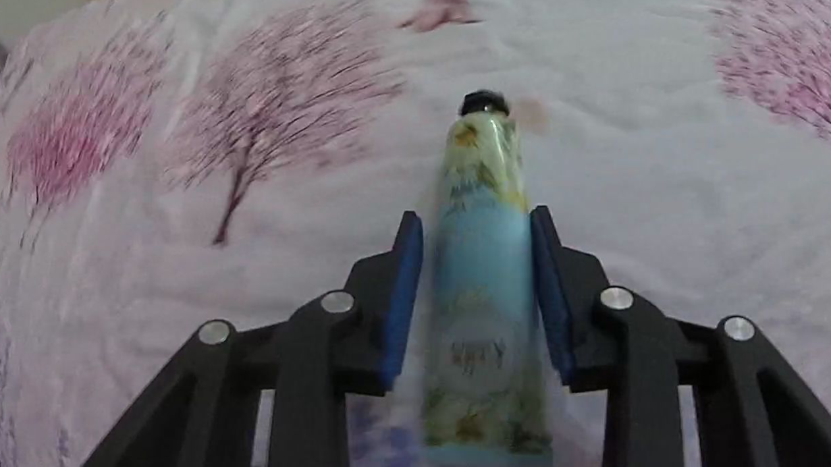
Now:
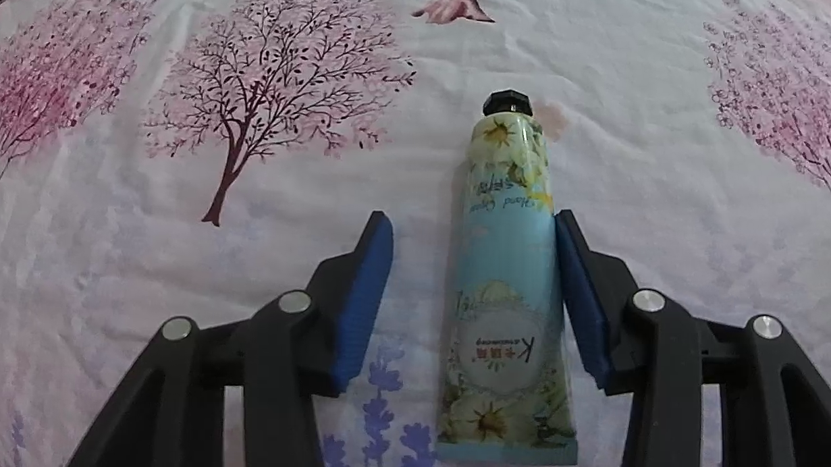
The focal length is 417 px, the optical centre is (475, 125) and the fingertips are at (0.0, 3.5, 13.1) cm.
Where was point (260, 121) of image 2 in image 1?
[260, 148]
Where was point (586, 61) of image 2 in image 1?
[574, 48]
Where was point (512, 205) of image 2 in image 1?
[482, 207]
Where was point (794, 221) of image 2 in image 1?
[814, 195]
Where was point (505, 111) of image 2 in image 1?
[477, 111]
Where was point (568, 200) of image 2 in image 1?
[551, 195]
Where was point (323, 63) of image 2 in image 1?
[315, 86]
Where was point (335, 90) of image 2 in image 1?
[327, 111]
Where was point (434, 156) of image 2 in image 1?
[417, 163]
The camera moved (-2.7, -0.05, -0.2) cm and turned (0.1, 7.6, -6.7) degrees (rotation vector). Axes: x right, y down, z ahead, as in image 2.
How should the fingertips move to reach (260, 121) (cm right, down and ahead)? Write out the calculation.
In image 1: (260, 148)
Lens distortion: large, but it has little effect on this depth
Without the rotation = (260, 148) rotated by (-0.1, -7.6, 6.7) degrees = (183, 120)
Parallax in x = 183 − 260 = -77 px
Pixels from centre = 183 − 475 = -292 px
Depth = (focal length × move right − pixels from centre × move ahead) / parallax = (417 × (-2.7) − (-292) × (-0.2)) / (-77) = (-1125.9 − 58.4) / (-77) = -1184.3 / (-77) = 15.4 cm
Right of the camera ≈ -8.7 cm
Down from the camera ≈ -0.1 cm
From the fingertips = (right, down, depth) − fingertips = (-8.7, -0.1, 15.4) − (0.0, 3.5, 13.1) = (-8.7, -3.6, 2.3) cm
Between the fingers? no
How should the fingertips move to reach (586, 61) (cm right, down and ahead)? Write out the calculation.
In image 1: (574, 48)
Lens distortion: small
Without the rotation = (574, 48) rotated by (-0.1, -7.6, 6.7) degrees = (525, 59)
Parallax in x = 525 − 586 = -61 px
Pixels from centre = 525 − 475 = 50 px
Depth = (focal length × move right − pixels from centre × move ahead) / parallax = (417 × (-2.7) − 50 × (-0.2)) / (-61) = (-1125.9 − (-10)) / (-61) = -1115.9 / (-61) = 18.3 cm
Right of the camera ≈ 5.1 cm
Down from the camera ≈ -2.9 cm
From the fingertips = (right, down, depth) − fingertips = (5.1, -2.9, 18.3) − (0.0, 3.5, 13.1) = (5.1, -6.4, 5.2) cm
Between the fingers? no
